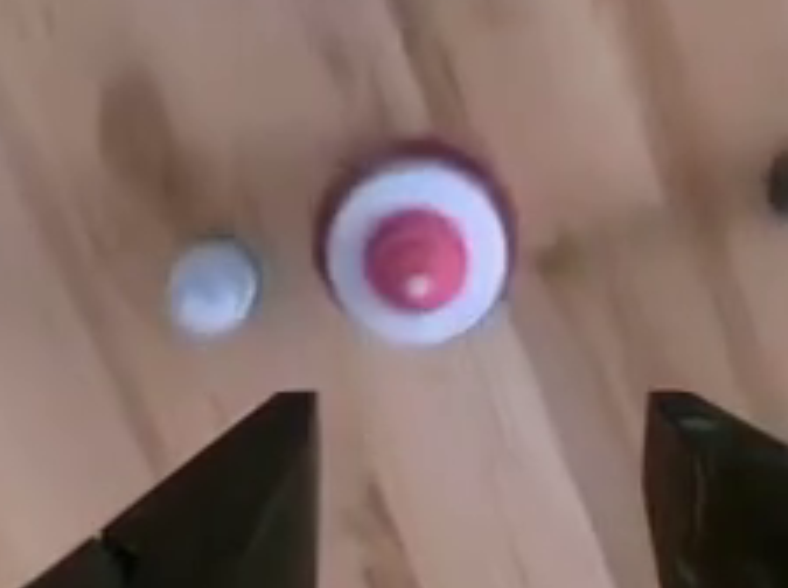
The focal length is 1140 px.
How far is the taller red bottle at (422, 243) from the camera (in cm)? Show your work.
Real size ≈ 3.0 cm
Edges: (316, 243), (513, 243)
Apparent size = 513 - 316 = 197 px
Depth = focal length · real size / apparent size = 1140 · 3.0 / 197 = 17.4 cm
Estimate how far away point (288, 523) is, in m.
0.084
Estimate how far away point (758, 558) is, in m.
0.079
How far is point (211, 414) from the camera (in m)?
0.276
